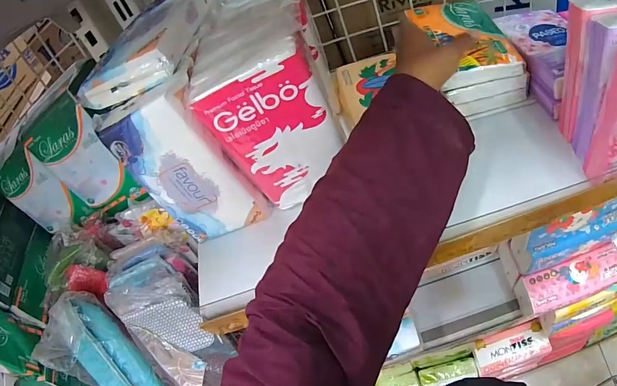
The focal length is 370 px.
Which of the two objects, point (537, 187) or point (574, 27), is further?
point (537, 187)

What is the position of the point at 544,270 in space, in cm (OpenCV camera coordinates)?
(40.9, 13.3, 54.4)

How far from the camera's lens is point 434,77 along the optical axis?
298 millimetres

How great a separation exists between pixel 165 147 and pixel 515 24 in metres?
0.415

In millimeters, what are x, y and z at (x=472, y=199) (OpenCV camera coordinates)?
(154, 5, 325)

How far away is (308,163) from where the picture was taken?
1.155 feet

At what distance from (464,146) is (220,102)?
0.676ft

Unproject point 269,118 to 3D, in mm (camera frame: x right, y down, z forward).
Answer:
(-33, -60, 300)

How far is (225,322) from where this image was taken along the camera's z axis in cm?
36.0

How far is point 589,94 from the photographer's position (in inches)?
9.75

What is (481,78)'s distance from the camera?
0.342 m

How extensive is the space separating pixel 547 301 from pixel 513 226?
1.112ft

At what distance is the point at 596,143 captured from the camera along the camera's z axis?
0.260 meters

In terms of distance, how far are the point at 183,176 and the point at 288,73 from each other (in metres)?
0.140

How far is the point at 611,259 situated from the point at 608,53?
0.493 metres

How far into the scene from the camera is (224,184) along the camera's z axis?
0.353 metres

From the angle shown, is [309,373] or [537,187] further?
[537,187]

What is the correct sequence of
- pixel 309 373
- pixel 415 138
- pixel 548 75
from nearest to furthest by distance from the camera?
pixel 309 373 < pixel 415 138 < pixel 548 75

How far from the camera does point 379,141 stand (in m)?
0.283

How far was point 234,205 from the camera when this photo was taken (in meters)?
0.378

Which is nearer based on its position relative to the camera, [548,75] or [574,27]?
[574,27]

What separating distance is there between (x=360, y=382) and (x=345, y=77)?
1.211 ft

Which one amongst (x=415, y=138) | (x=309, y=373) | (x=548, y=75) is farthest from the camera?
(x=548, y=75)
